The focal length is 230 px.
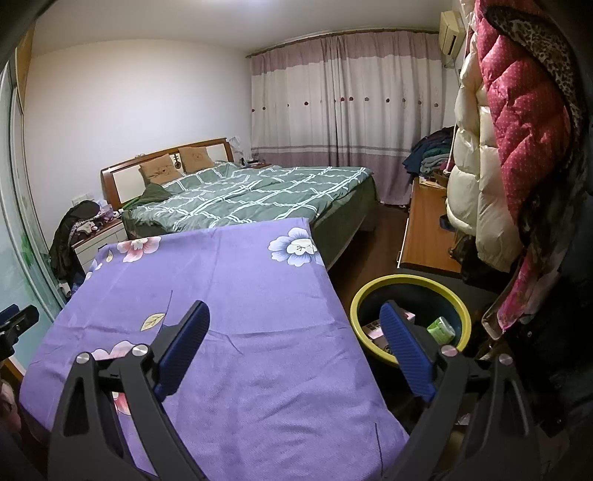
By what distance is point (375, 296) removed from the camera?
43.7 cm

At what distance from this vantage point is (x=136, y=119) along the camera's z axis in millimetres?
1838

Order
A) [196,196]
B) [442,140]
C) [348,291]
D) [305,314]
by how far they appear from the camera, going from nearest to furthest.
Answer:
[305,314]
[348,291]
[196,196]
[442,140]

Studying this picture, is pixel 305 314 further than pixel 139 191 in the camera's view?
No

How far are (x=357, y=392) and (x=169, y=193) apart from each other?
2179mm

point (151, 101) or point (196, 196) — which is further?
point (151, 101)

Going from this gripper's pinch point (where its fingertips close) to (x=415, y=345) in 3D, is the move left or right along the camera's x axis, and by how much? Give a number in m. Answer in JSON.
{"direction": "right", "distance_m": 0.048}

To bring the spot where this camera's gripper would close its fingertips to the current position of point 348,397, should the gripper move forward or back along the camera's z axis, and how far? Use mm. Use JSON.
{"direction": "forward", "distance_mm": 63}

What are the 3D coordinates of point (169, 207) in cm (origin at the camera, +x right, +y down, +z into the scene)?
(-94.2, -26.6, 152.9)

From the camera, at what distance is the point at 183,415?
171mm

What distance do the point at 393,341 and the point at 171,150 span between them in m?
2.954

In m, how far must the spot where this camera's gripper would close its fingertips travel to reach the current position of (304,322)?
0.187

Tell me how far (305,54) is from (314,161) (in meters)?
1.696

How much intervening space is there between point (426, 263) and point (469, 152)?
453 mm

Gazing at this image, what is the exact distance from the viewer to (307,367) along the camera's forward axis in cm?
23.4

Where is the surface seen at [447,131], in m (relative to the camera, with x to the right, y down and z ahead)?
(1.806, -1.312, 2.004)

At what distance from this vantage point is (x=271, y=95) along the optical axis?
3030mm

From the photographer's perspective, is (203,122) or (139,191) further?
(203,122)

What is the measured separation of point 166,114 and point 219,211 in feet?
6.585

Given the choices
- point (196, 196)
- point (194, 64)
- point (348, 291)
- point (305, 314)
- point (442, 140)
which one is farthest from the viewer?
point (194, 64)

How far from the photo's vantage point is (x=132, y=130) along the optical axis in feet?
6.069

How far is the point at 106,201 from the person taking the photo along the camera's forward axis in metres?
1.728

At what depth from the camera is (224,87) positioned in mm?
2746

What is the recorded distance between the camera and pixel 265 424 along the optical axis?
0.171 meters

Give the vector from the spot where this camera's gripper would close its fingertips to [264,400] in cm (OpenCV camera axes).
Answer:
(-3.3, 13.2, 6.9)

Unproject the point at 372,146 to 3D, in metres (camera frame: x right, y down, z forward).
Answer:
(1.019, -1.257, 2.682)

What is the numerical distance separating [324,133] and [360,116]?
1.919 feet
